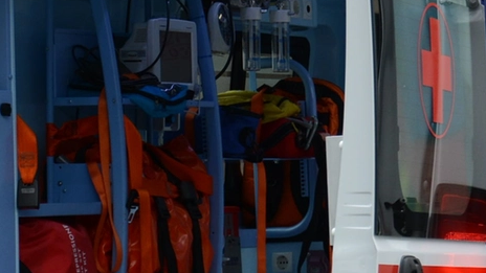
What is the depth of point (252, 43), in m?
13.74
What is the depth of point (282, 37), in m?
13.84
